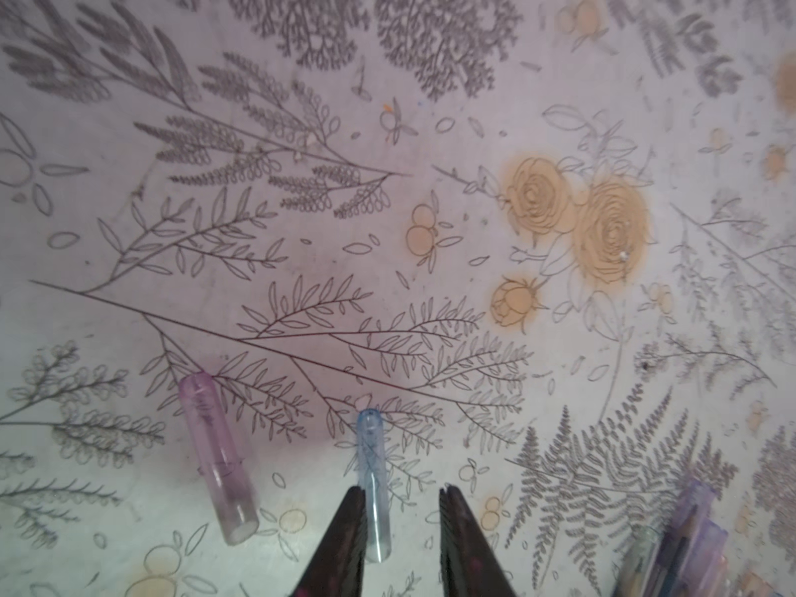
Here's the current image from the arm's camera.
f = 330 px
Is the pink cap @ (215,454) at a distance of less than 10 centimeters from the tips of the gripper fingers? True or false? True
